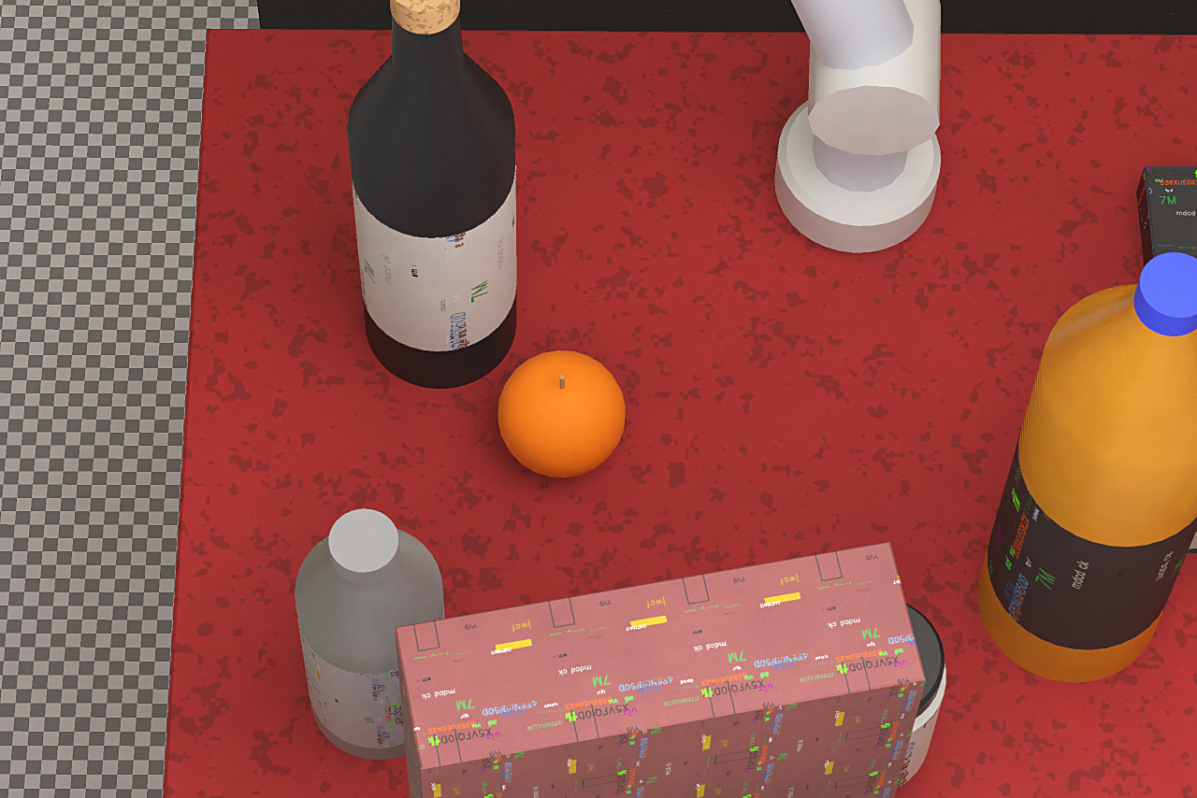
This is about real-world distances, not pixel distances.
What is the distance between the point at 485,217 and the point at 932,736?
32.5 centimetres

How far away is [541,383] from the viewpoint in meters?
1.63

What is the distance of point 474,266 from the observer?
159.1cm

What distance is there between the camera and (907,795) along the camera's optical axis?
159.7 centimetres

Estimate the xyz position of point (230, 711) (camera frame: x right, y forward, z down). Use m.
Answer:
(-0.174, 1.610, 0.148)

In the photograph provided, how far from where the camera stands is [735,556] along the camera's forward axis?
1.65m

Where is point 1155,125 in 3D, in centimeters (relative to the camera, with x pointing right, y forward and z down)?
(28.9, 176.8, -14.2)

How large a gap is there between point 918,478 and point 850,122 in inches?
7.10

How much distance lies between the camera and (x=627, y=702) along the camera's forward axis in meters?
1.30

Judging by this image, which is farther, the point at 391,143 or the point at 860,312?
the point at 860,312

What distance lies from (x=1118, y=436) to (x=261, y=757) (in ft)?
1.46

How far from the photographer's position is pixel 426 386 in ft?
5.54

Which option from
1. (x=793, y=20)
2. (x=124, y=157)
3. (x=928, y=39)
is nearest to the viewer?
(x=928, y=39)

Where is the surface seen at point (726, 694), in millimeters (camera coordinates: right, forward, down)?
(49, 1303, 113)

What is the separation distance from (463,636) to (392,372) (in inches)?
15.66

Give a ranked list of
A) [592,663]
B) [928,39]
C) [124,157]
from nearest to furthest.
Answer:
[592,663]
[928,39]
[124,157]

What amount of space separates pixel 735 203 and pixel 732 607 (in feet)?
1.51

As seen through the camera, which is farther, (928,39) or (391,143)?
(928,39)

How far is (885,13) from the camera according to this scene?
1582 millimetres

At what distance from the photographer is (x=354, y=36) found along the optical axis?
1.78 metres

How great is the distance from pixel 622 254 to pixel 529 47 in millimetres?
133

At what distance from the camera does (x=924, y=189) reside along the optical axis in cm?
170.9

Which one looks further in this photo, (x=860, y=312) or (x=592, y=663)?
(x=860, y=312)
